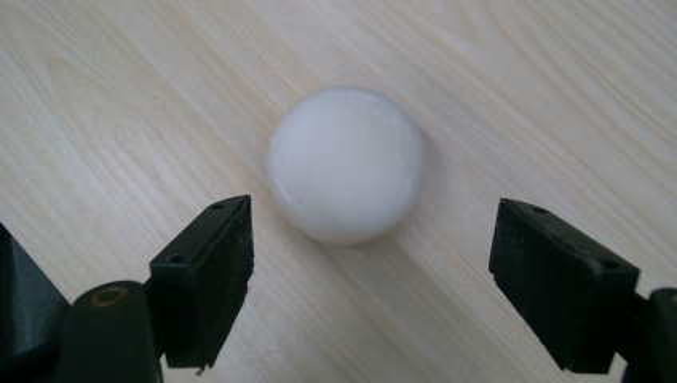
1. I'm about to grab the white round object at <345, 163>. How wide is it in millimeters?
60
